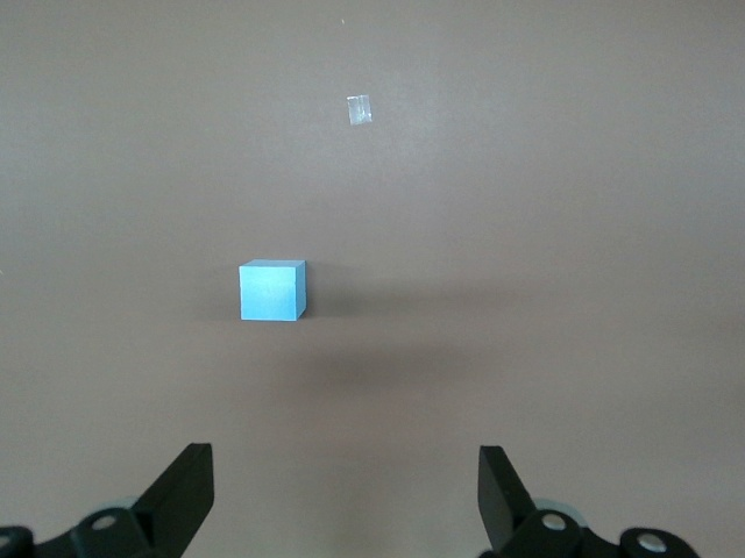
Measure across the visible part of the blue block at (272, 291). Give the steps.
Real size: about 6.4 cm
Edges: (272, 260), (272, 320)
Apparent size = 320 - 260 = 60 px
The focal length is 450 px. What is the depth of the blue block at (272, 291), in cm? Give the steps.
Depth = focal length * real size / apparent size = 450 * 6.4 / 60 = 48.0 cm
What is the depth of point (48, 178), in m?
0.513
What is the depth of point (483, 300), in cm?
52.9
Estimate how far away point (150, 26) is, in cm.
47.8
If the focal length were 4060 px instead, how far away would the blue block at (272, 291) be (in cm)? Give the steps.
Depth = focal length * real size / apparent size = 4060 * 6.4 / 60 = 433.1 cm
